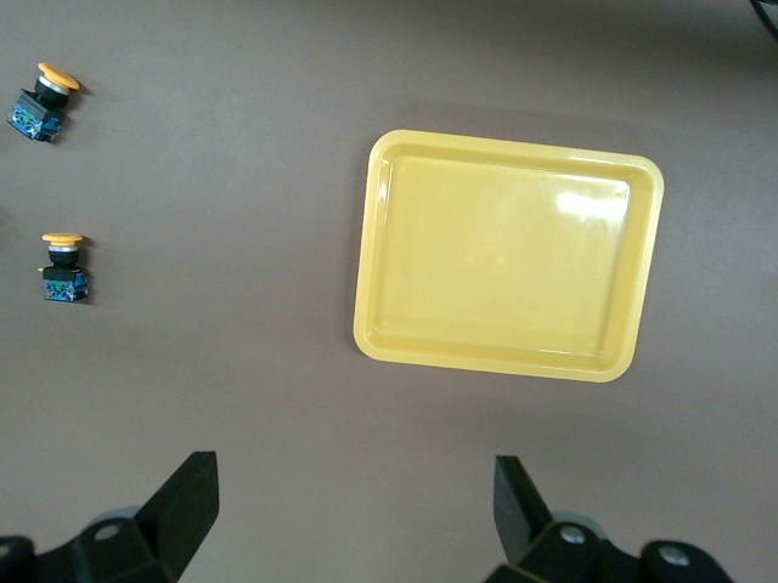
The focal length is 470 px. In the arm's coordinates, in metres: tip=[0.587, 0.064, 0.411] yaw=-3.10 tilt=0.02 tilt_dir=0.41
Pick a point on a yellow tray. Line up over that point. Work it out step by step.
Yellow tray: at (506, 258)
Spot straight below the gripper: (385, 300)
Error right in the image ≈ 0.146 m
Error up in the image ≈ 0.051 m
Image right, in the arm's axes = (cos(yaw), sin(yaw)) = (cos(-3.10), sin(-3.10)) = (-0.999, -0.042)
Image up, in the arm's axes = (-sin(yaw), cos(yaw)) = (0.042, -0.999)
Move = error right · image right + error up · image up = 0.146 · (-0.999, -0.042) + 0.051 · (0.042, -0.999) = (-0.144, -0.057) m
Goal = tip + move = (0.587, 0.064) + (-0.144, -0.057) = (0.443, 0.007) m
Length of the move = √((-0.144)² + (-0.057)²) = 0.155 m
Lined up already (within 0.02 m)? 0.155 ≥ 0.02, so no
